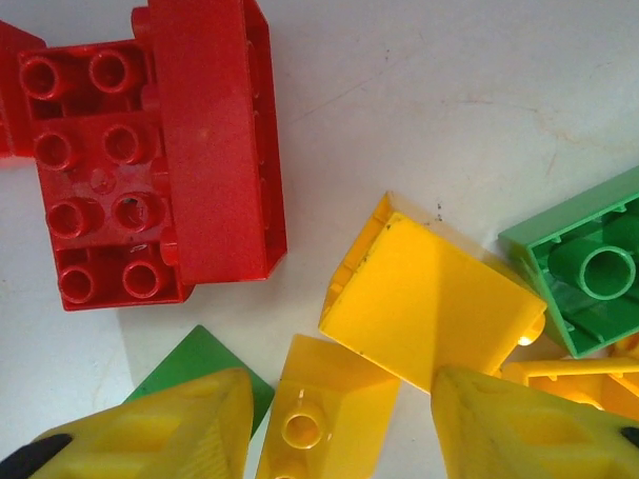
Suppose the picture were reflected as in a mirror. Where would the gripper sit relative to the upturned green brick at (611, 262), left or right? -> right
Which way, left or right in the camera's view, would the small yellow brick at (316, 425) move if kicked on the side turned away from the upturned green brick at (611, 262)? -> right
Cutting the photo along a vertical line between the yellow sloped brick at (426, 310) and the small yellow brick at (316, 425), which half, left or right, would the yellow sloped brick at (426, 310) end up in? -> right
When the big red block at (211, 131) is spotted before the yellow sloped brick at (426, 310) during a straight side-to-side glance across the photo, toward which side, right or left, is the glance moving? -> right
